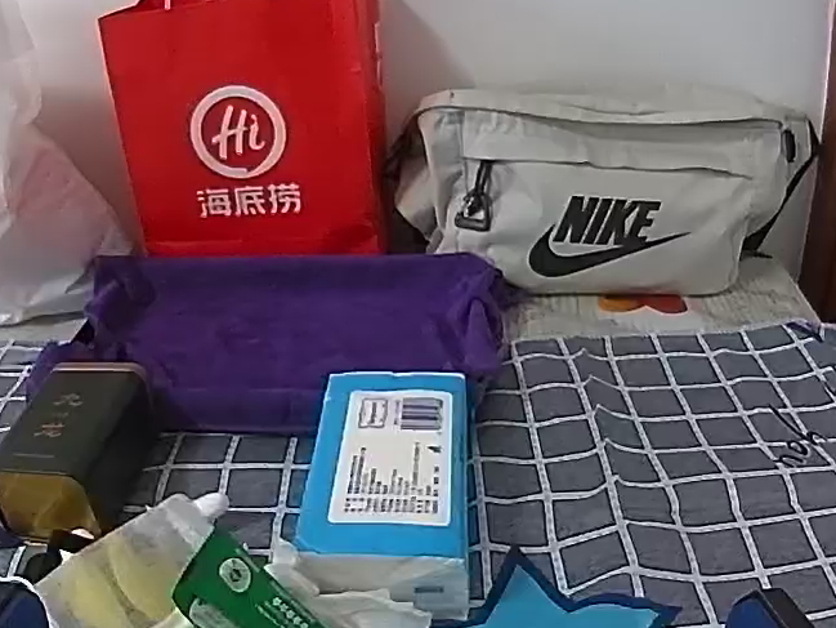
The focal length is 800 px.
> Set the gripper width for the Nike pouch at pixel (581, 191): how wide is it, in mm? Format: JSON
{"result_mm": 176}
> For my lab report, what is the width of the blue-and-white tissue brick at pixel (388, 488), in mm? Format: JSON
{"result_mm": 88}
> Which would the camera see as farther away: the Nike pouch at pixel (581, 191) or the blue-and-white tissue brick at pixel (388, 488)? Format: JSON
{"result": "Nike pouch"}
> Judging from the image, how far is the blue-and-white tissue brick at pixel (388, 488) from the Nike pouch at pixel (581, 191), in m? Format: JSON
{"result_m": 0.351}
